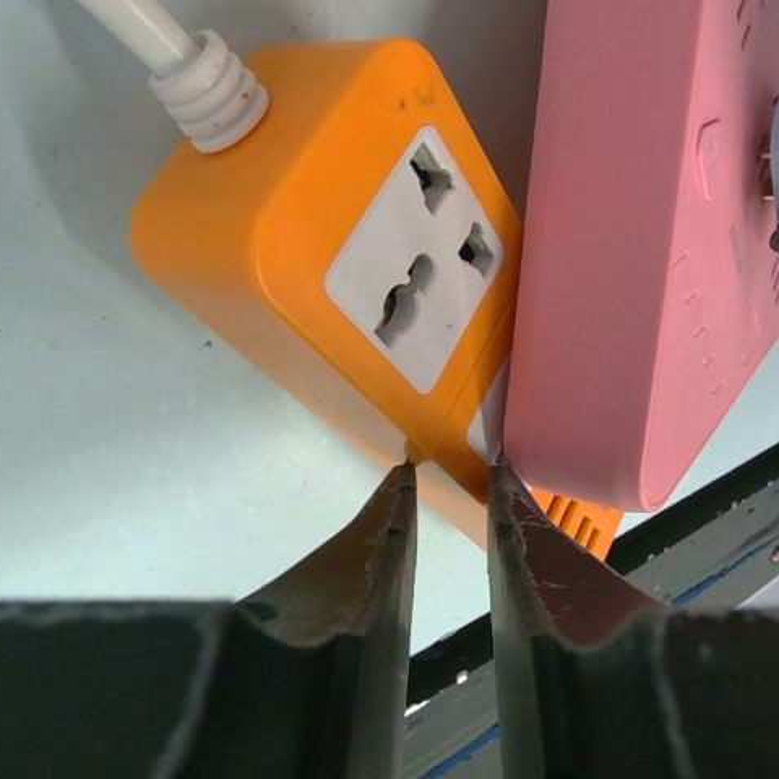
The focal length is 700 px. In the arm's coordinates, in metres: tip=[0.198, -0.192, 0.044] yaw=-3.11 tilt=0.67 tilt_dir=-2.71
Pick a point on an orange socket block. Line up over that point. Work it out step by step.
Orange socket block: at (252, 210)
Going straight down, the gripper lands at: (453, 479)
Error right in the picture ≈ -0.033 m
Error up in the picture ≈ 0.069 m
Picture right, in the arm's axes = (cos(yaw), sin(yaw)) = (cos(-3.11), sin(-3.11)) = (-1.000, -0.032)
Picture up, in the arm's axes = (-sin(yaw), cos(yaw)) = (0.032, -1.000)
Move = error right * picture right + error up * picture up = -0.033 * (-1.000, -0.032) + 0.069 * (0.032, -1.000) = (0.035, -0.068) m
Goal = tip + move = (0.198, -0.192) + (0.035, -0.068) = (0.233, -0.260) m
Distance to move = sqrt(0.035^2 + (-0.068)^2) = 0.076 m
Lined up to begin with (within 0.02 m)? 0.076 >= 0.02, so no
